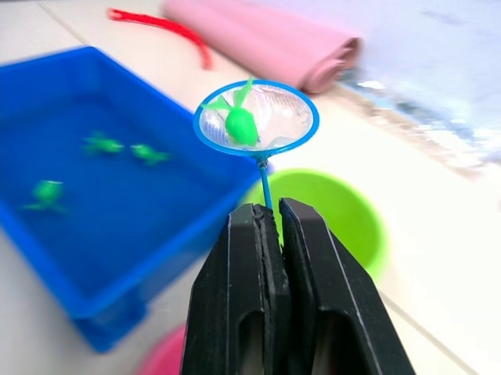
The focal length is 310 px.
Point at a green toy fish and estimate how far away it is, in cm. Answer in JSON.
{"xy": [48, 191], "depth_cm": 28.2}
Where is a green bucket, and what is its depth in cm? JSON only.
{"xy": [326, 197], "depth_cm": 26.7}
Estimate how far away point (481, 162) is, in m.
0.458
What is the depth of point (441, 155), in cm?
46.4
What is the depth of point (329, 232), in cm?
7.2
